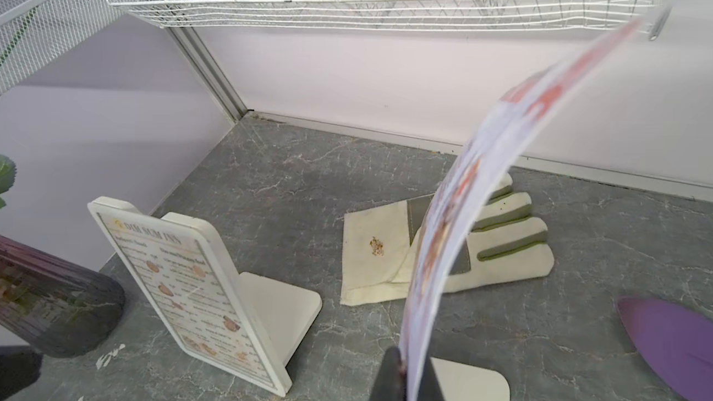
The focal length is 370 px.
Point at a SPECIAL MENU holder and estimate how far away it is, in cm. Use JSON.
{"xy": [239, 319], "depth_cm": 34.2}
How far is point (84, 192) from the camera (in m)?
0.61
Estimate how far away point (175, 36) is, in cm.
68.9
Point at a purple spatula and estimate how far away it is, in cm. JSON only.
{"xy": [686, 349], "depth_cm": 32.6}
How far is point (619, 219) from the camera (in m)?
0.43
